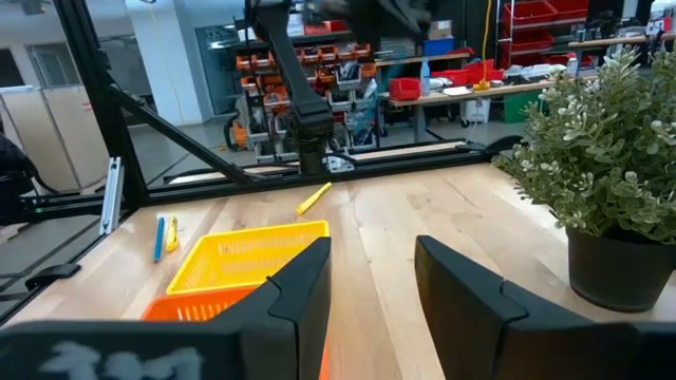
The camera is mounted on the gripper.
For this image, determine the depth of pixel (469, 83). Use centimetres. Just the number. 245.9
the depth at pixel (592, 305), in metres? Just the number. 0.314
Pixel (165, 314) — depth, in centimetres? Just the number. 29.5
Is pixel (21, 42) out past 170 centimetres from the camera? yes
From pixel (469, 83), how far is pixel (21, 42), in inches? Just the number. 187.2
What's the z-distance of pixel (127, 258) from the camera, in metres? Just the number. 0.489
